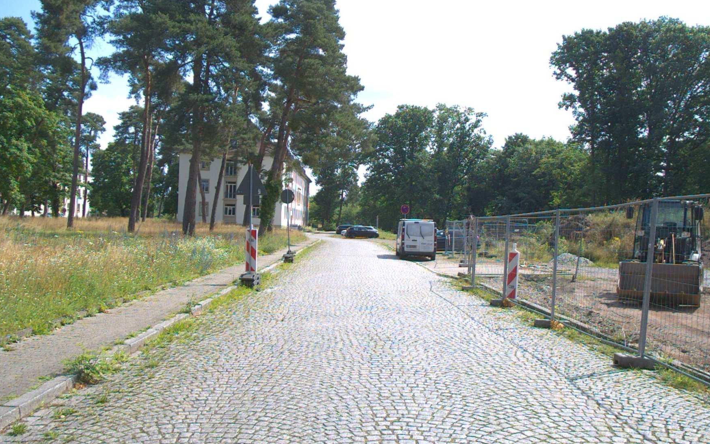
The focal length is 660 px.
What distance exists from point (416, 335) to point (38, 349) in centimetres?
482

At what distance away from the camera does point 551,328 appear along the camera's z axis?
35.4ft

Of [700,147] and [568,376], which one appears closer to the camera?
[568,376]

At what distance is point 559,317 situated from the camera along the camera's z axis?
11.2m

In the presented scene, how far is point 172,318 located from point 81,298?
5.03 ft

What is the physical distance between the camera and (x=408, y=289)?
16.8 m

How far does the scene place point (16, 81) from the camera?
68.4 meters

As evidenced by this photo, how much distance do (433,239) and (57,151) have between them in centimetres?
6036

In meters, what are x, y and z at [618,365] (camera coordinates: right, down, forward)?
(3.13, 1.62, 7.79)

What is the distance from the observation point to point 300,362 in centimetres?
745

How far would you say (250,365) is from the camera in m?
7.17

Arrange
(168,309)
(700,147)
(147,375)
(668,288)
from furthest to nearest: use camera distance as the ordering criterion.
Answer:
1. (700,147)
2. (668,288)
3. (168,309)
4. (147,375)

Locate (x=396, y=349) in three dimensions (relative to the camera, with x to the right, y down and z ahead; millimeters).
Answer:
(511, 1514, 8189)

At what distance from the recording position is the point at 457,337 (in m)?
9.30

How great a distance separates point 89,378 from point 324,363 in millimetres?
2473

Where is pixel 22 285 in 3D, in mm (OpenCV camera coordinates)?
(-4686, 854, 9307)

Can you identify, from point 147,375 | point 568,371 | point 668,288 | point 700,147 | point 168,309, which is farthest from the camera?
point 700,147

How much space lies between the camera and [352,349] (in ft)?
26.6

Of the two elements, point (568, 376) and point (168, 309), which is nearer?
point (568, 376)

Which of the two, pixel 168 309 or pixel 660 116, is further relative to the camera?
pixel 660 116

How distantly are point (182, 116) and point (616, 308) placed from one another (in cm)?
3158

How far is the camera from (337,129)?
46.6 m

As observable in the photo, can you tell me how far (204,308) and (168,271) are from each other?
3979mm
